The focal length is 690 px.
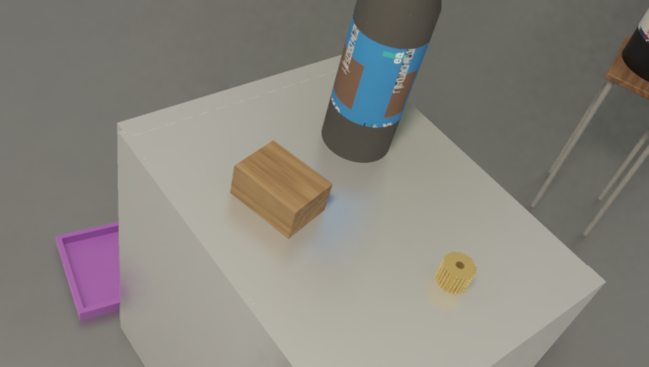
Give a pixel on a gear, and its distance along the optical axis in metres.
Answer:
(455, 273), 0.484 metres

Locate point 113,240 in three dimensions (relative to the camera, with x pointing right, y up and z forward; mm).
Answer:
(-247, -67, 811)

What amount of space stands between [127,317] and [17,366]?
0.115m

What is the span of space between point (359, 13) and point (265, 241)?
17.5 centimetres

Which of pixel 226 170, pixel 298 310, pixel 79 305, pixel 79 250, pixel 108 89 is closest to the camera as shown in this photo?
pixel 298 310

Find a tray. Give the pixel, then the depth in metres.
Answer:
(92, 268), 0.779 metres

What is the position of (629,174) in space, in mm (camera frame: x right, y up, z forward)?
(395, 11, 896)

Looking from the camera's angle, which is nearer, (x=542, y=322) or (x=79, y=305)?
(x=542, y=322)

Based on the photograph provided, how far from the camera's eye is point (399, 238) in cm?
52.0

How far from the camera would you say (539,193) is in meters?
0.983

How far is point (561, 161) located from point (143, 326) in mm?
588

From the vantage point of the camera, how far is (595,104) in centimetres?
86.6

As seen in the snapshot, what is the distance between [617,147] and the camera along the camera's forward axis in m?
1.146

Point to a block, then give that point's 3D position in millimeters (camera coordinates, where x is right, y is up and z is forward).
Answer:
(280, 188), at (-31, -4, 491)

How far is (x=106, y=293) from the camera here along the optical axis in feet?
2.495

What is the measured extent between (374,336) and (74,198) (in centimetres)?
52.1

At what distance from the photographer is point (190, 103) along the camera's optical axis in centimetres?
57.5

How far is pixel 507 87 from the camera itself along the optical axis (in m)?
1.199

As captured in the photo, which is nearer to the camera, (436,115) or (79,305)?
(79,305)

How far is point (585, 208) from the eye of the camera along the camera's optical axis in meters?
1.025
